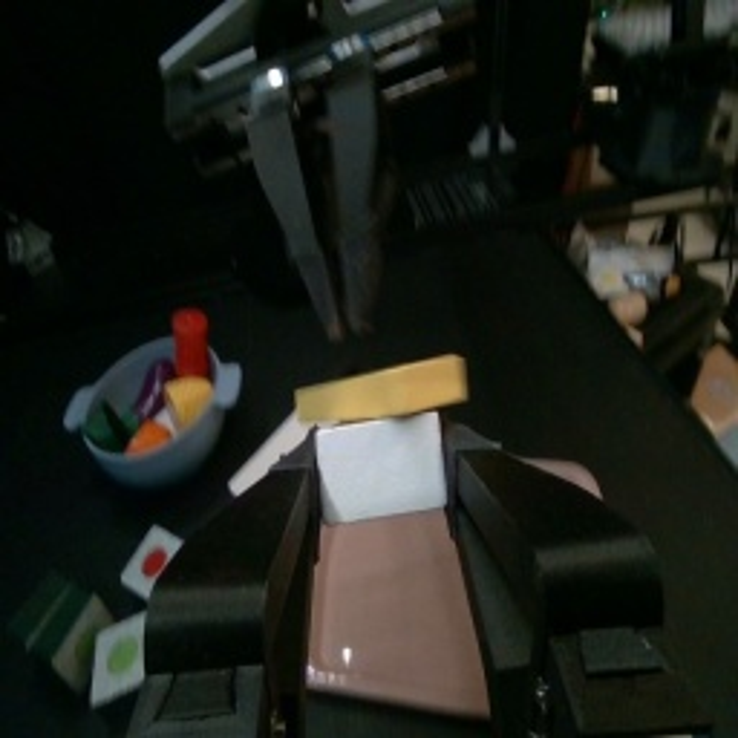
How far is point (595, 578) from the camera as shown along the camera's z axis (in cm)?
7.2

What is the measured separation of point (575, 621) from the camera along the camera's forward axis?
71mm

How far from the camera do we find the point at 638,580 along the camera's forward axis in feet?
0.237

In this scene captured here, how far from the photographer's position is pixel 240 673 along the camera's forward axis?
7.0 cm

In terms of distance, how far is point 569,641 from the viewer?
0.072 metres

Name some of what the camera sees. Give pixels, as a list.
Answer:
- white rice block (379, 465)

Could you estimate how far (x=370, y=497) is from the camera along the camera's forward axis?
0.121 meters

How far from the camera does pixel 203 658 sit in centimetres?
7.0
